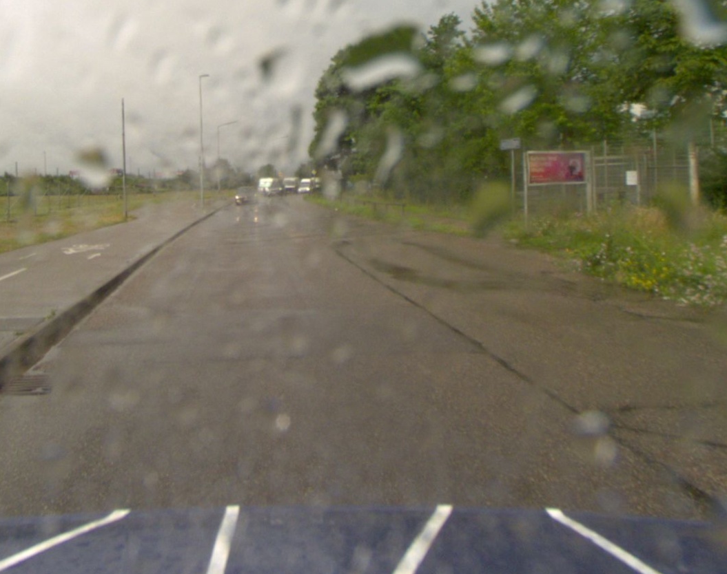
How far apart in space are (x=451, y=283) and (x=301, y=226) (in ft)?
42.6

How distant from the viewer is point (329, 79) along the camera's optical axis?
53.3m

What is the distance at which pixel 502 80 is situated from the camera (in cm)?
2457

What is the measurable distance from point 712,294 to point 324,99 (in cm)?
4842

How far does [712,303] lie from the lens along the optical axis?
332 inches

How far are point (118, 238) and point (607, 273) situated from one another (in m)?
13.0

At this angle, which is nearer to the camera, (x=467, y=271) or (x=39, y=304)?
(x=39, y=304)

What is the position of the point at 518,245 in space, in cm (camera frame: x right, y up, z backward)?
(335, 104, -1538)

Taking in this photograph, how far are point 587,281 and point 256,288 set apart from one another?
5.20 metres

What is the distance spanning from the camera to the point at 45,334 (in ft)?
20.5

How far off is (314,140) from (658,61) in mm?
50268

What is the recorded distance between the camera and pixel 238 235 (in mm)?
19568

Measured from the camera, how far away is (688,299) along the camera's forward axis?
8873 mm

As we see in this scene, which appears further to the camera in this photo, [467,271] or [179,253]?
[179,253]

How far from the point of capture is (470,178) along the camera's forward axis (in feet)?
90.0

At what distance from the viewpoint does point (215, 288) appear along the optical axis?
9.52m

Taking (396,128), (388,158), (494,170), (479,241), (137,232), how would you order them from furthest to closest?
(388,158), (396,128), (494,170), (137,232), (479,241)

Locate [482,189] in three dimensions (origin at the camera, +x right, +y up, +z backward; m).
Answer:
(4.73, 4.26, -27.95)

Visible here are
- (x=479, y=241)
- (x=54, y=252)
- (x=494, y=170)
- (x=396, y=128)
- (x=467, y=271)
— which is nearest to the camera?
(x=467, y=271)

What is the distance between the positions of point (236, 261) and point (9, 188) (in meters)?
16.9

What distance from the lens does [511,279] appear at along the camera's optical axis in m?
10.9

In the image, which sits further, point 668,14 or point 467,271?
point 668,14

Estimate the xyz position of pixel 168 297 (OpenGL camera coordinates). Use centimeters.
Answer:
(-294, -18, -909)
